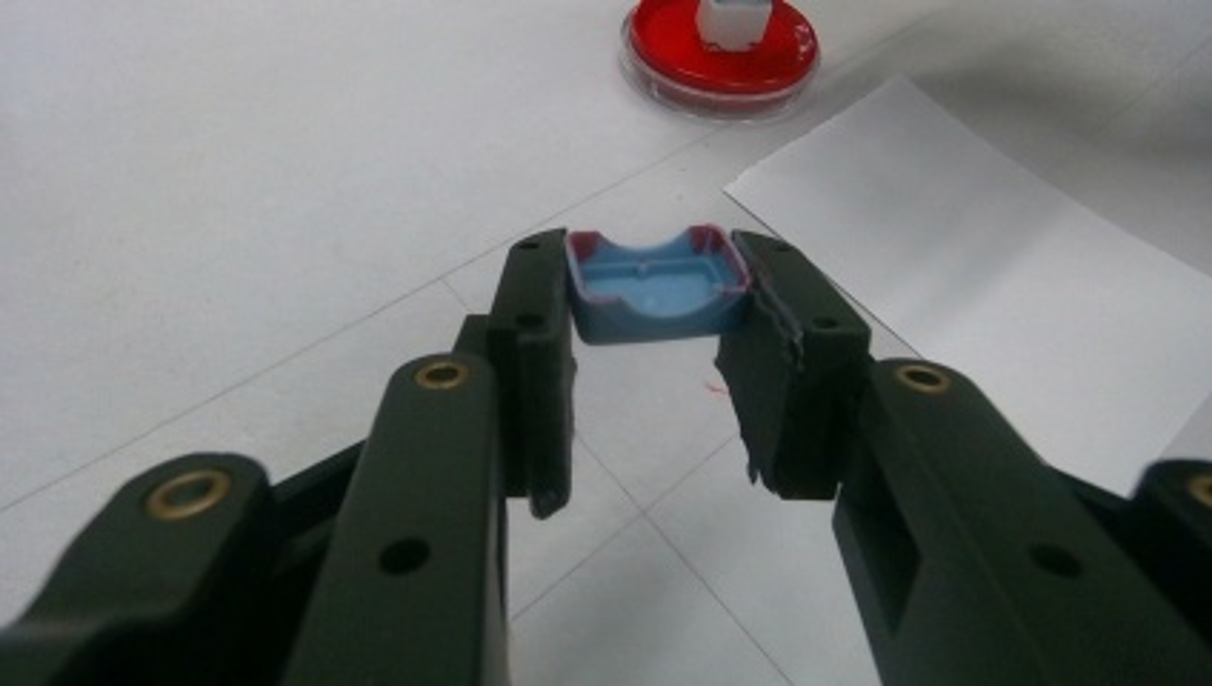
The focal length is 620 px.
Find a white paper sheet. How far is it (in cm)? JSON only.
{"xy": [1027, 295], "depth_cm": 20.0}
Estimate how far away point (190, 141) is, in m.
0.214
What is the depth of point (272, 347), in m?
0.171
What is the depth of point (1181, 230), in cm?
22.2
